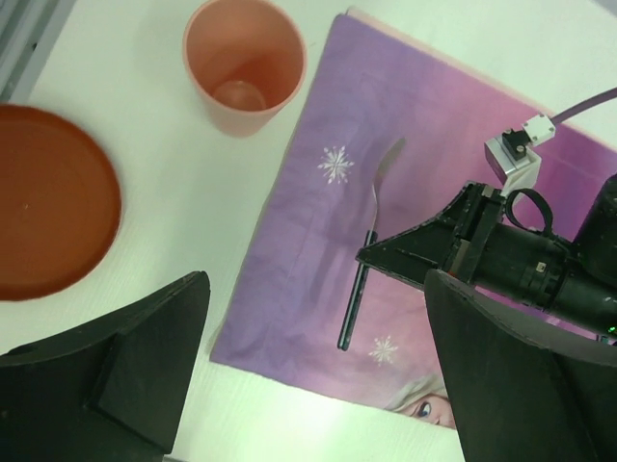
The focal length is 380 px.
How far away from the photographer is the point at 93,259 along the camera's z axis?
0.36 m

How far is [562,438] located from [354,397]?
0.38 meters

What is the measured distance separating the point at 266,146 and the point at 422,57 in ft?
0.71

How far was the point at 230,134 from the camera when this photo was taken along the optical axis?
0.39 meters

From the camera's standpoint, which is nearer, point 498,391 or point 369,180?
point 498,391

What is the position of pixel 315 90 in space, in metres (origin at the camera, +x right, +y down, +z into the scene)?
(0.003, -0.154, 0.411)

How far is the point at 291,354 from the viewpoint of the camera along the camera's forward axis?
1.321ft

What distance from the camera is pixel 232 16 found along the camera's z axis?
286 mm

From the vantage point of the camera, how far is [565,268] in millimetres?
267

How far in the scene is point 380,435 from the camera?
43.0 cm

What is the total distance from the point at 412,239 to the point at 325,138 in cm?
15.2

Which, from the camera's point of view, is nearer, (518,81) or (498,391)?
(498,391)

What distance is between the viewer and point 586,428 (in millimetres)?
61

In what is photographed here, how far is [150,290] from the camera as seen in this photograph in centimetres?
37.5

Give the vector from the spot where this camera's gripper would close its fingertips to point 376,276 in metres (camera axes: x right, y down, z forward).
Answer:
(0.070, 0.032, 0.276)

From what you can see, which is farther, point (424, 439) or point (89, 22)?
point (424, 439)

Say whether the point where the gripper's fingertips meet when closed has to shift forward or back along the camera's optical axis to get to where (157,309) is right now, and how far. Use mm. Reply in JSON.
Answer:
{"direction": "back", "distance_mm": 46}

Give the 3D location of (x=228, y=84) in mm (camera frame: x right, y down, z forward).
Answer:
(-87, -153, 388)

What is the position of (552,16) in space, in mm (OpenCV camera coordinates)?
(311, -279, 484)

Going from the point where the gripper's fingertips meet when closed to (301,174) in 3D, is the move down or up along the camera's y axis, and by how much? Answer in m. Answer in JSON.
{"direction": "up", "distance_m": 0.080}

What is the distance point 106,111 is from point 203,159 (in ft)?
0.34

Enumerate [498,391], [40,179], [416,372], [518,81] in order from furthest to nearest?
[518,81]
[416,372]
[40,179]
[498,391]

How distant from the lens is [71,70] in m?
0.36

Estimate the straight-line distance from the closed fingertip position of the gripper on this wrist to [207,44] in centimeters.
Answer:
24.2

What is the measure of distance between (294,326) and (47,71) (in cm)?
34.9

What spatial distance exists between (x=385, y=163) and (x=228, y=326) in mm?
248

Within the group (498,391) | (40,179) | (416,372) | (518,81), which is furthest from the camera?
(518,81)
